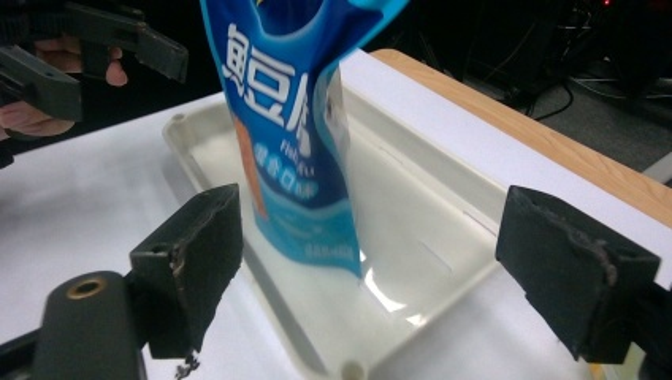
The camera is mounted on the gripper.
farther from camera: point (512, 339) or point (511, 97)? point (511, 97)
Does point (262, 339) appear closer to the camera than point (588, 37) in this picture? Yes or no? yes
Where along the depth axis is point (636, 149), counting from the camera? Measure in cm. 132.0
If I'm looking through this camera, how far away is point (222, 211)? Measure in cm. 8.1
